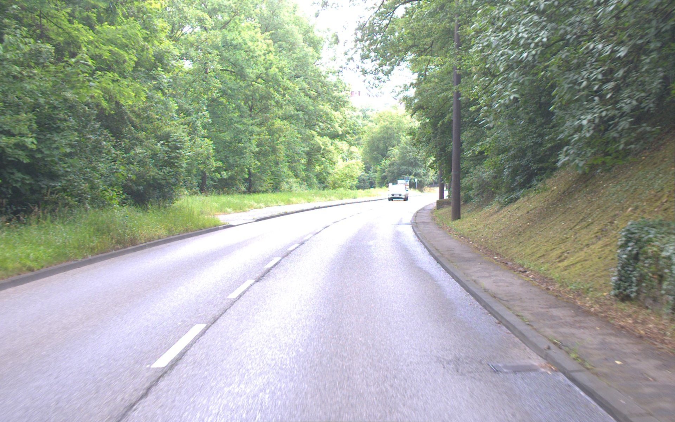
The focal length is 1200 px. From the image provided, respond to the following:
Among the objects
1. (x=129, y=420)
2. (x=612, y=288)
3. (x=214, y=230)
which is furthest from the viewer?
(x=214, y=230)

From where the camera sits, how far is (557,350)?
10652mm

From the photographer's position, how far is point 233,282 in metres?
18.7

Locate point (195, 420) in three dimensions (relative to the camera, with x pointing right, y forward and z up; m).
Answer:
(-0.91, 7.83, -1.38)

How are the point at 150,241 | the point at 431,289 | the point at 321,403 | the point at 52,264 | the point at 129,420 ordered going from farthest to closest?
the point at 150,241, the point at 52,264, the point at 431,289, the point at 321,403, the point at 129,420

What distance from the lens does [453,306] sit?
15.8m

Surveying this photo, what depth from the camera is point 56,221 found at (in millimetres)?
26041

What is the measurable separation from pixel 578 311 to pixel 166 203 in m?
27.6

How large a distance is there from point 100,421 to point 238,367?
2.60m

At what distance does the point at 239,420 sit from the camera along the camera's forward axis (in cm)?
796

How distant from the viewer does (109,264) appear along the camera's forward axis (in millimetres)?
22686

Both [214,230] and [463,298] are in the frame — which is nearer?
[463,298]

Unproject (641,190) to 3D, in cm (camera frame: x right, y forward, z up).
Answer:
(540, 2125, 28)

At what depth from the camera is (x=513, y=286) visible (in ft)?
57.3

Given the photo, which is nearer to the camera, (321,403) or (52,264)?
(321,403)

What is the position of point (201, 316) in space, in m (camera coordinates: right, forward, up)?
(-1.56, 14.05, -1.27)

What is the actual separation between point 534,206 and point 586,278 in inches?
679

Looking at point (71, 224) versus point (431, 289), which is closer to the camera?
point (431, 289)

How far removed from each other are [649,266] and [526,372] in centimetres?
350

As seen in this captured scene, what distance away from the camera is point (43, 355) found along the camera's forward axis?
1079 cm

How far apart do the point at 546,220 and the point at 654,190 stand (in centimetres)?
748

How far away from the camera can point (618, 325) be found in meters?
12.4

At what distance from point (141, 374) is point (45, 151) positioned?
1457 centimetres
